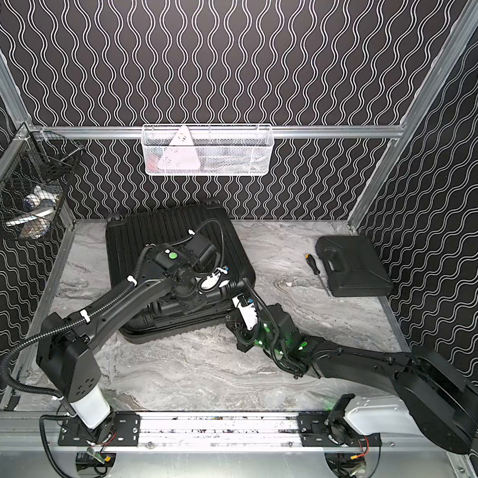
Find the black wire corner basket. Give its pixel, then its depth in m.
(24, 199), 0.856 m
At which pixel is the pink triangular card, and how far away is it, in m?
(181, 154), 0.885 m
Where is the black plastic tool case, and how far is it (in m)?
(352, 265), 1.020 m
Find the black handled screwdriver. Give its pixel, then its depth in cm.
(311, 261), 107.7 cm
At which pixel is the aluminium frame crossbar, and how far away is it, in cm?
(36, 131), 92.8 cm
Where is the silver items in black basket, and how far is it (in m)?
(39, 206), 0.873 m
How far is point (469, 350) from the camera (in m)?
0.713
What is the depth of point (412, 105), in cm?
89.2
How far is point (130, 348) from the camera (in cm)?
89.5
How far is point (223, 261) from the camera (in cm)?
70.9
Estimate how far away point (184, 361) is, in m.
0.870
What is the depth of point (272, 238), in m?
1.175
